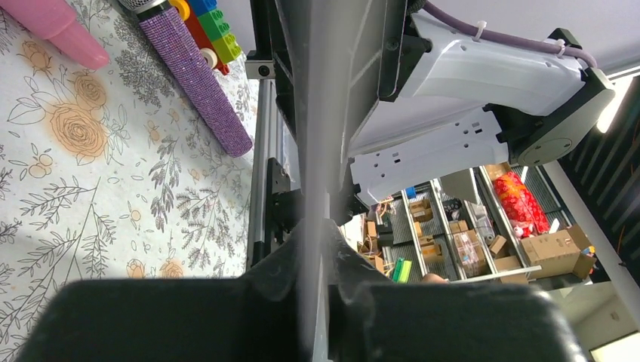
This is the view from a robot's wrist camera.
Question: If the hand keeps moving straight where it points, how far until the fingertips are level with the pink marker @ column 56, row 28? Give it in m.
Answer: The pink marker @ column 56, row 28 is 0.145 m ahead.

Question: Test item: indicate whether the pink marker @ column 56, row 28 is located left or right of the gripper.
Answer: Going by the photo, left.

